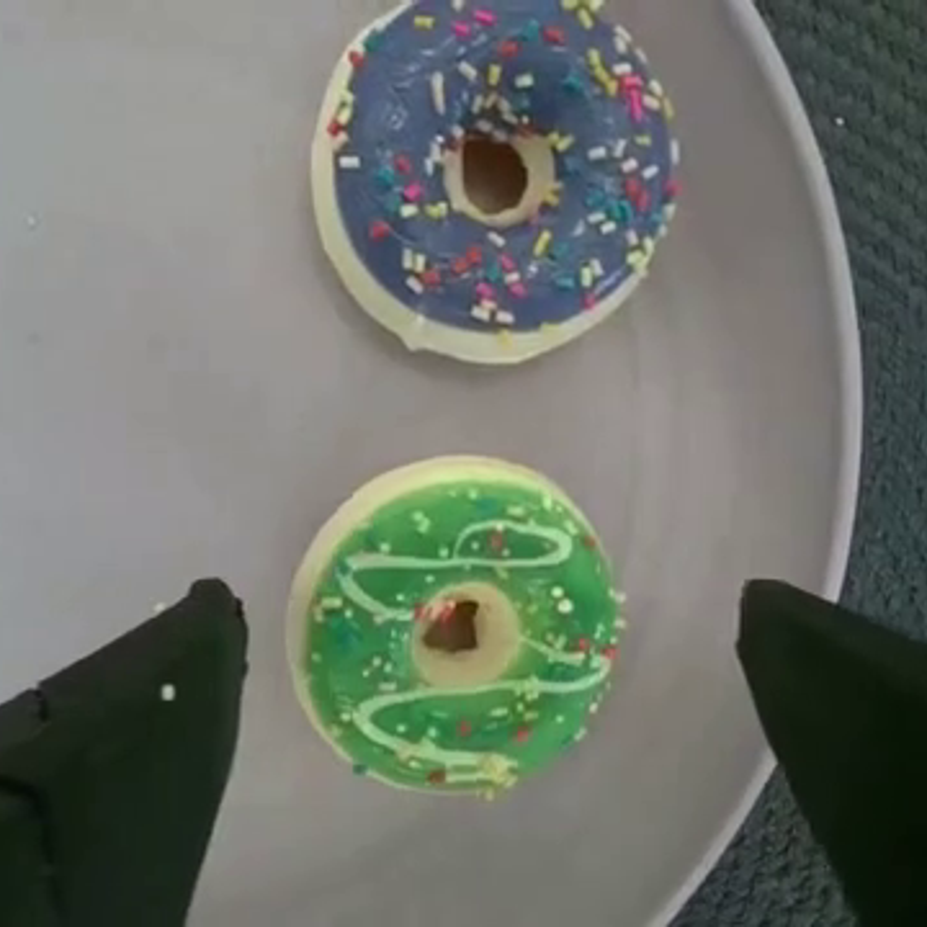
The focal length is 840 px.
(1) How far should the jaws open to grab the green-iced donut (m)?
Solution: About 0.045 m
